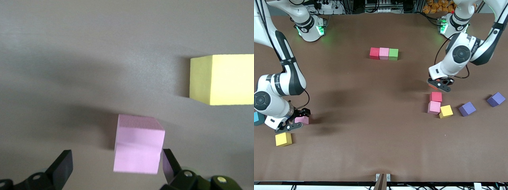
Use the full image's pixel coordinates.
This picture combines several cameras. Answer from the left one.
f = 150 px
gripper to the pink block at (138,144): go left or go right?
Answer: right
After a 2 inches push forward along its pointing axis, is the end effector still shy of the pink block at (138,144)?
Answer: no
